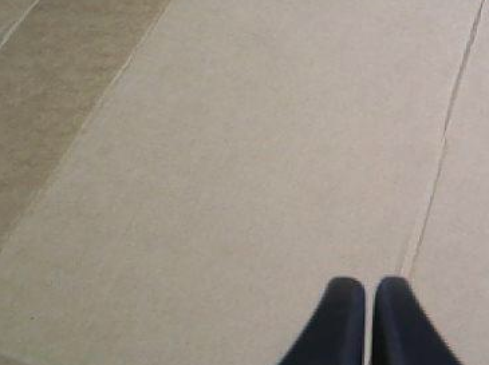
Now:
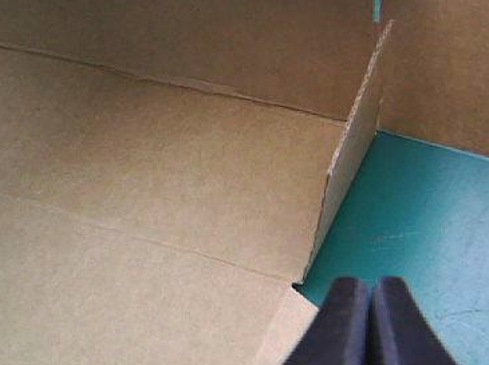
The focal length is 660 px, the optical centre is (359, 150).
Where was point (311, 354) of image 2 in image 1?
on the gripper
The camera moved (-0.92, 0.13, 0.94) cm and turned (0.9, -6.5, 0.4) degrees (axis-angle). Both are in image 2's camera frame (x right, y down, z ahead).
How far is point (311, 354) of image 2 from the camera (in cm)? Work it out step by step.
In image 1: it moves with the camera, so can't triangulate
Depth by eye ≈ 9.0 cm
